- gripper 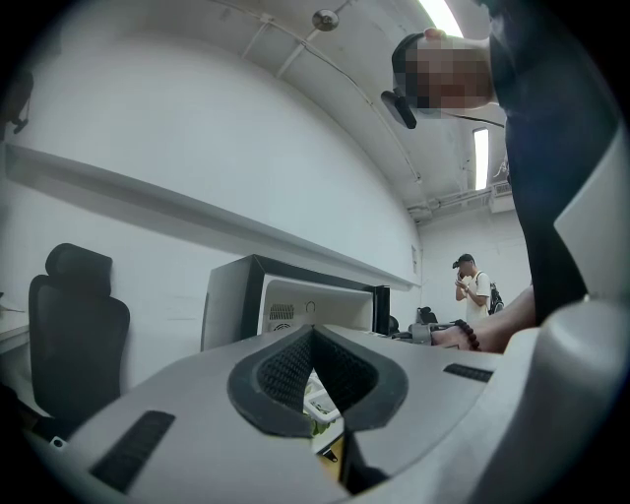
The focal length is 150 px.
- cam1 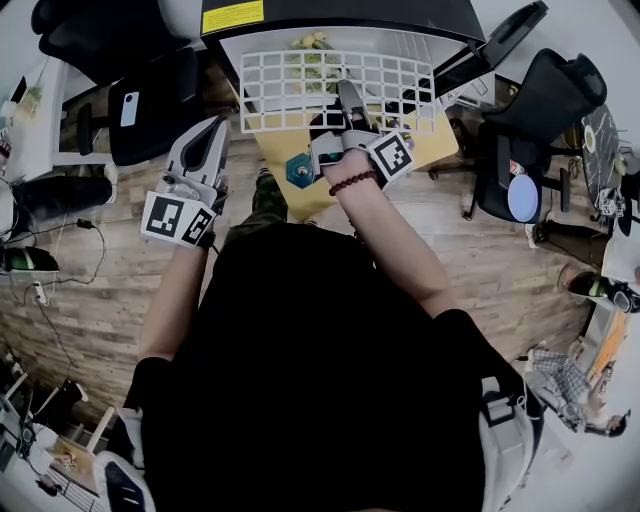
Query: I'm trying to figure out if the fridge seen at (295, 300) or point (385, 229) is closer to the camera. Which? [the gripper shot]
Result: fridge seen at (295, 300)
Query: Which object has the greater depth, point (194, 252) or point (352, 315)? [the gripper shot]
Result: point (194, 252)
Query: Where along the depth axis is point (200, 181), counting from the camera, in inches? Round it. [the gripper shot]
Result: 21
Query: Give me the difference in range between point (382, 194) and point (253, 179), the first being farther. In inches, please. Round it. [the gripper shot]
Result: 46
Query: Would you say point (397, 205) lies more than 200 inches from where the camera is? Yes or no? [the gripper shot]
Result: No
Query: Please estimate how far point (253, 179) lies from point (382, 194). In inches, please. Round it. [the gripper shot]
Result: 71
